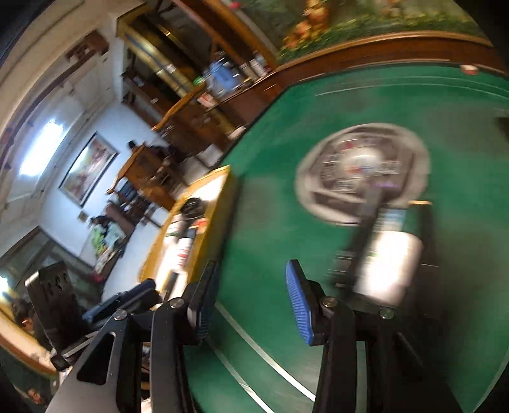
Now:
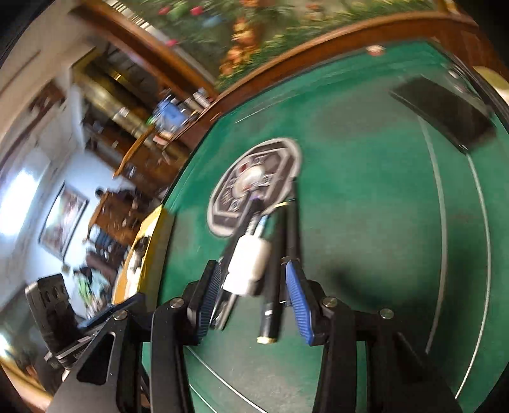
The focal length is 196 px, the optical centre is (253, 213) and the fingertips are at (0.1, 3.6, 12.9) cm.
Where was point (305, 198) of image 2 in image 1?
[441, 202]
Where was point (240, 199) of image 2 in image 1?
[352, 181]
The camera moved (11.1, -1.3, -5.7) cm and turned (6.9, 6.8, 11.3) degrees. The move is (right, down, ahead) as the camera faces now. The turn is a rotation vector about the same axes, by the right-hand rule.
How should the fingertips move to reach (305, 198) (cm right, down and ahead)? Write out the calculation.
Match in image 1: (441, 202)
Lens distortion: too large to triangulate
Depth by eye ≈ 21.4 cm
Right of the camera = (x − centre x) × depth ÷ focal length = (305 − 253) × 21.4 ÷ 196 = 5.7 cm
Down from the camera = (y − centre y) × depth ÷ focal length = (198 − 213) × 21.4 ÷ 196 = -1.6 cm
From the fingertips = (right, down, depth) − fingertips = (5.7, -1.6, 21.4) − (0.1, 3.6, 12.9) = (5.6, -5.2, 8.5) cm
Between the fingers? no
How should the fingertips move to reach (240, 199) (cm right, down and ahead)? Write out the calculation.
Match in image 1: (352, 181)
Lens distortion: too large to triangulate
Depth by eye ≈ 29.9 cm
Right of the camera = (x − centre x) × depth ÷ focal length = (240 − 253) × 29.9 ÷ 196 = -2.0 cm
Down from the camera = (y − centre y) × depth ÷ focal length = (199 − 213) × 29.9 ÷ 196 = -2.1 cm
From the fingertips = (right, down, depth) − fingertips = (-2.0, -2.1, 29.9) − (0.1, 3.6, 12.9) = (-2.1, -5.7, 17.0) cm
Between the fingers? no
